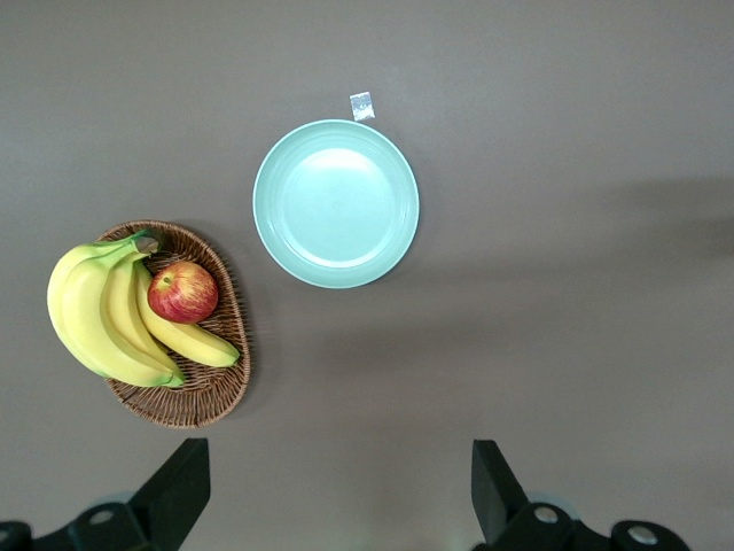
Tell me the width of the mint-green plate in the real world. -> It's about 19.7 cm across.
